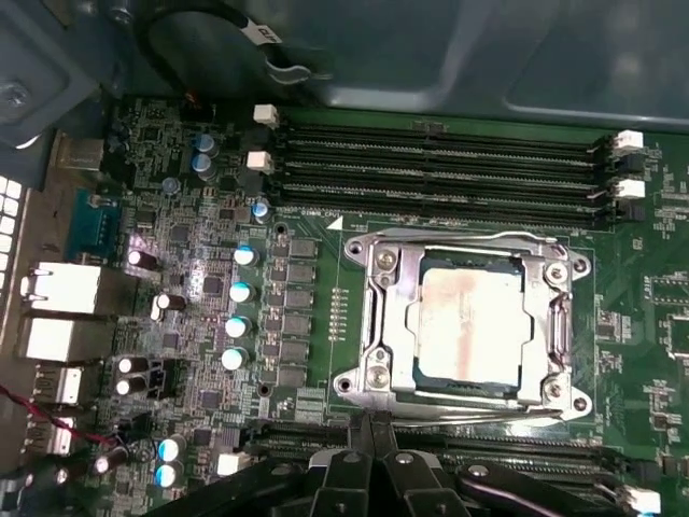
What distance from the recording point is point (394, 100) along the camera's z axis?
0.188 m

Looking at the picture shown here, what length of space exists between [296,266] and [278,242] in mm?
16

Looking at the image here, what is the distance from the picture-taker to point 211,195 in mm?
184

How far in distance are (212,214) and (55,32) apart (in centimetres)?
8.2

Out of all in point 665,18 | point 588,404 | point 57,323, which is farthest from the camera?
point 588,404

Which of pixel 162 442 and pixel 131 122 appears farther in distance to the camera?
pixel 131 122

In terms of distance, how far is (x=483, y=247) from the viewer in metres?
0.178

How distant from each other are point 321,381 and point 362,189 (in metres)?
0.083

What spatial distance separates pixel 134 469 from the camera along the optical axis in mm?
168

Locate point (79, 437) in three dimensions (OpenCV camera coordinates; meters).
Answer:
(-0.100, 0.066, 0.160)

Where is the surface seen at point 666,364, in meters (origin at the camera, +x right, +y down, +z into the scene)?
(0.133, 0.041, 0.173)

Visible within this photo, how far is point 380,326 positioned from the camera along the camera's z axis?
6.74 inches

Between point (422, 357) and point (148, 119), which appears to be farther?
point (148, 119)

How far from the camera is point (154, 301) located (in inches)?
6.87

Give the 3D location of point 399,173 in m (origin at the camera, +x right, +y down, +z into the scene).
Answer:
(0.024, -0.039, 0.184)

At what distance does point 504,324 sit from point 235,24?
5.82 inches

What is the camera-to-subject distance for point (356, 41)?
0.153 metres

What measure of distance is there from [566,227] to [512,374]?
0.221 ft

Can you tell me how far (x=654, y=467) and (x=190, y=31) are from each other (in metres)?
0.224

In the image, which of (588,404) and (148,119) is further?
(148,119)

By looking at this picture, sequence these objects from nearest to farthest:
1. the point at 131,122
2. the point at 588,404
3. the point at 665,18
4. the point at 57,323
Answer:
the point at 665,18 < the point at 57,323 < the point at 588,404 < the point at 131,122

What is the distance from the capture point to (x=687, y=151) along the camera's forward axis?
0.615ft

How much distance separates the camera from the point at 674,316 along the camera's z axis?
17.6cm
